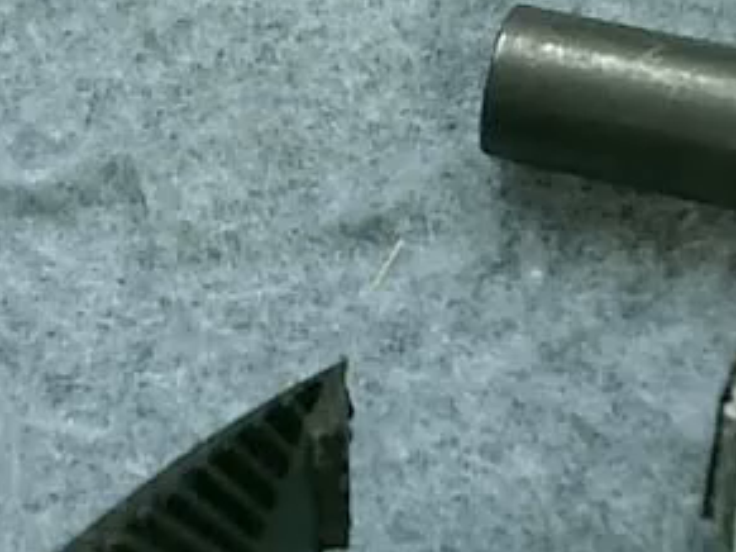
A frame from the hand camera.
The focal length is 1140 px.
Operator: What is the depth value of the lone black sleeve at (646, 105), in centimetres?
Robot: Around 12.2 cm
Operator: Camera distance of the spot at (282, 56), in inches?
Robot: Around 5.8 in
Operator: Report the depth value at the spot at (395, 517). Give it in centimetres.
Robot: Around 14.0 cm
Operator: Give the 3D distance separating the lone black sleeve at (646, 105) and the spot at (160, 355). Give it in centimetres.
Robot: Around 6.8 cm
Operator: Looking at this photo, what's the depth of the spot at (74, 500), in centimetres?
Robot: Around 14.8 cm
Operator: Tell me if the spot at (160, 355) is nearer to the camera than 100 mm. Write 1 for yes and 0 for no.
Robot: 0
